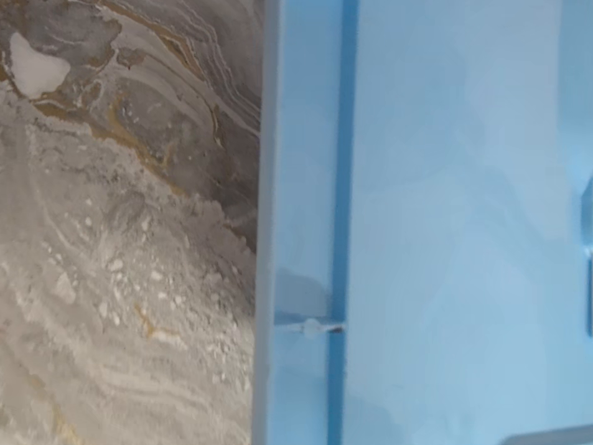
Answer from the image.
### Please identify which of the blue lid at <509, 230> and the spot at <146, 130> is nearest the camera.
It looks like the blue lid at <509, 230> is nearer.

### please estimate depth for the spot at <168, 221>
It's roughly 164mm from the lens.

### Where along the depth axis is the spot at <129, 239>, counting from the camera?
Around 160mm.

